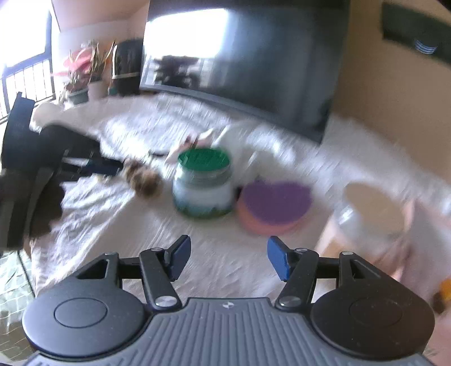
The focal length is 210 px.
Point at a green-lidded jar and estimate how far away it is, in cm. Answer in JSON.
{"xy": [202, 188], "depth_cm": 24.1}
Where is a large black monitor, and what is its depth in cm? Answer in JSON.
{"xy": [267, 58], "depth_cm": 31.7}
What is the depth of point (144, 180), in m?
0.28
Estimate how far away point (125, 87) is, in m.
0.73
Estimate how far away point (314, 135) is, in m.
0.30
